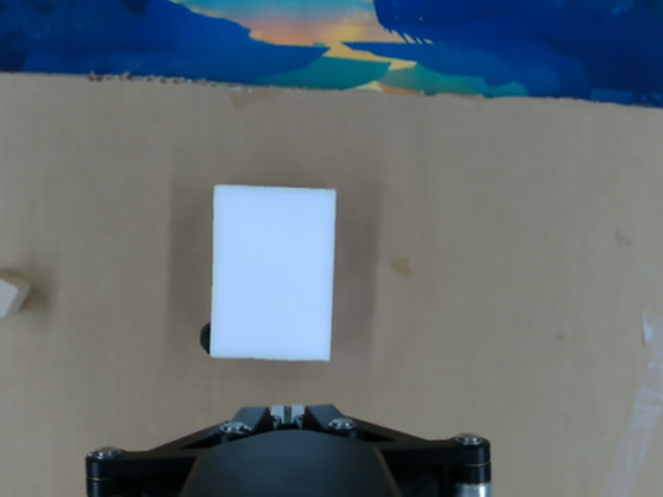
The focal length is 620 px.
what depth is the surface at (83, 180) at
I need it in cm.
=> Maybe 37.1cm.
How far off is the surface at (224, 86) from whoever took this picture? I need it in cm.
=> It's about 37.6cm away.
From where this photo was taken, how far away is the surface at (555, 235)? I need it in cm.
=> Roughly 39.9cm.
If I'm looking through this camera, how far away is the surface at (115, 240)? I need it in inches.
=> Around 14.7in.
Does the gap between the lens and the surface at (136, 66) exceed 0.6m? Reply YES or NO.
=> NO
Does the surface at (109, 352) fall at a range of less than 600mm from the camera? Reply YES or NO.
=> YES
